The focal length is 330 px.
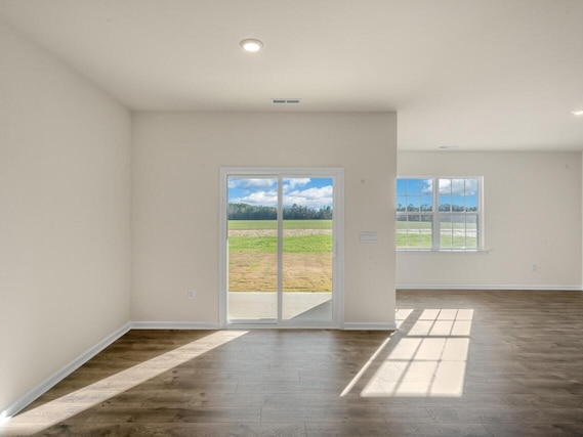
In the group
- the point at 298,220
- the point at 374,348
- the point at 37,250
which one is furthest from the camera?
the point at 298,220

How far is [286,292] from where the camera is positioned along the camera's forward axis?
14.1 ft

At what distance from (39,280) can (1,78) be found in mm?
1480

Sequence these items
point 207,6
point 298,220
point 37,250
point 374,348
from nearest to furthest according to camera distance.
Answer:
point 207,6
point 37,250
point 374,348
point 298,220

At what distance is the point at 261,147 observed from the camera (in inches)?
165

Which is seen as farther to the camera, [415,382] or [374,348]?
[374,348]

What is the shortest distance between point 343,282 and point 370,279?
1.10 ft

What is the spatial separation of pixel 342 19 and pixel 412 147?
4592mm

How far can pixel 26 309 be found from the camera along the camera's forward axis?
2.38 meters

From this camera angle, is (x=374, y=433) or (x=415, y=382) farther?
(x=415, y=382)

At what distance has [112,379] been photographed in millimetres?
2823

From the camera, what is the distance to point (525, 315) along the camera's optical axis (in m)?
4.97

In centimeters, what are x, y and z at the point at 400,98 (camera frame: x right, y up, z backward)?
(121, 134, -375)

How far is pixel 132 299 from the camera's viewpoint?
412 cm

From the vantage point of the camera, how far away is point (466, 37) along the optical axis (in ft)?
8.14

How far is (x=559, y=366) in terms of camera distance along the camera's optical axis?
10.7 feet

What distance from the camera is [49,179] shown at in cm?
265

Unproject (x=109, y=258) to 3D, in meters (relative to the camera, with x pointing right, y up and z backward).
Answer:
(-2.02, -0.44, -3.59)

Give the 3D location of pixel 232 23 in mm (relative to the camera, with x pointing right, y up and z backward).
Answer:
(-409, 1340, -2255)

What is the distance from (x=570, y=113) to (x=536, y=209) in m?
3.05

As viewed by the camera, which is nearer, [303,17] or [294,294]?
[303,17]

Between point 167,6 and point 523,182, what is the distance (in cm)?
721

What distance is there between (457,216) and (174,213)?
5.62 m
